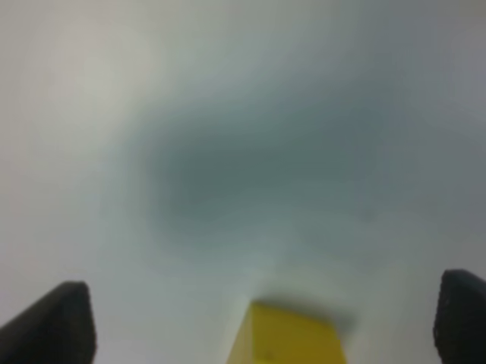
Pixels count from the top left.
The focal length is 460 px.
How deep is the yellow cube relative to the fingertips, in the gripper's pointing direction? 57 mm
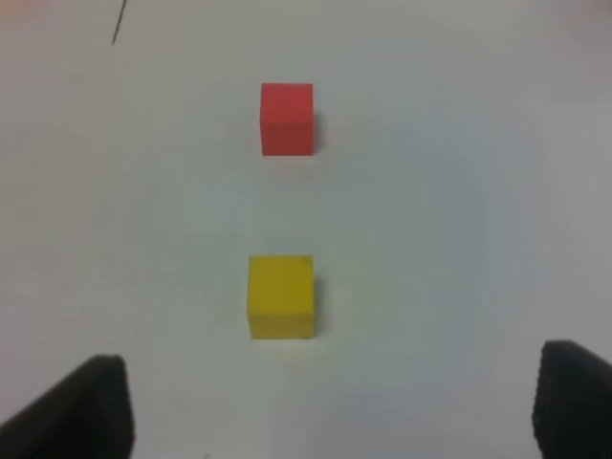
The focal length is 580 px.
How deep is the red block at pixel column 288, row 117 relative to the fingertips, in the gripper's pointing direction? 331 mm
